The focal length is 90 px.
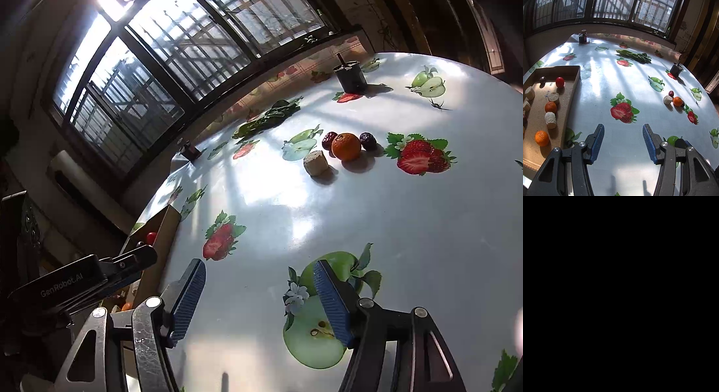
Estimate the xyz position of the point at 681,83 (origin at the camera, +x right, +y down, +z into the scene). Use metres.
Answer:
(0.317, -0.077, 0.405)

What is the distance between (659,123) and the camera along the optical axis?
0.225m

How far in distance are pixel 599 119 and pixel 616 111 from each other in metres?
0.047

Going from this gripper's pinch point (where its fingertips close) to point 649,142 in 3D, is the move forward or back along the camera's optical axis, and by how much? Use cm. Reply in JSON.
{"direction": "back", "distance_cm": 4.6}

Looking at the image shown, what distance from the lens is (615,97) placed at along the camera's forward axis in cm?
25.3

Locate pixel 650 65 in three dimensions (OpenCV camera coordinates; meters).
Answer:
(0.153, -0.173, 0.447)

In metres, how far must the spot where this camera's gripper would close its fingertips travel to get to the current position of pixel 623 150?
0.075

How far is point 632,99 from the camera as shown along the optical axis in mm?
262

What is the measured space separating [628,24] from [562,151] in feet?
4.735

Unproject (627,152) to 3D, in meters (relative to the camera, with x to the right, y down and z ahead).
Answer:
(0.012, 0.110, 0.164)

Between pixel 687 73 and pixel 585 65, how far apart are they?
60.0cm

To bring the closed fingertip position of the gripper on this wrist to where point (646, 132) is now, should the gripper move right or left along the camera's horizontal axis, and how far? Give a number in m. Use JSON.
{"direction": "right", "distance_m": 0.025}

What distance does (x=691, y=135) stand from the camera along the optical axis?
0.212m

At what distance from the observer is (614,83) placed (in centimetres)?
29.0

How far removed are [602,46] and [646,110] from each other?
1.555ft

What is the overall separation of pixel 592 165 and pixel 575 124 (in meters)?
0.095

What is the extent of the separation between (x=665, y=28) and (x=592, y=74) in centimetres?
142.2

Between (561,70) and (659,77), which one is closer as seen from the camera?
(561,70)

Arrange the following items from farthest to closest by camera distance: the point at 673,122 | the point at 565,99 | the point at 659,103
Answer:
1. the point at 659,103
2. the point at 673,122
3. the point at 565,99

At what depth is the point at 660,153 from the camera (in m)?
0.065

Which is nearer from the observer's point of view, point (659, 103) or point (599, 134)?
point (599, 134)

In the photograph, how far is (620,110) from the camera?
0.229 metres

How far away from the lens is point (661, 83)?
1.158 feet

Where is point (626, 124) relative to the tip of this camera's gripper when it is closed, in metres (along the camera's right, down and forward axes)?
(0.010, 0.022, 0.077)

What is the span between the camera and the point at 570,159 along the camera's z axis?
0.061 meters

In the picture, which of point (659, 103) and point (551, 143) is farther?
point (659, 103)

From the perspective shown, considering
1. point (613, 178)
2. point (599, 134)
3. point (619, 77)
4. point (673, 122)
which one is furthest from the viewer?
point (619, 77)
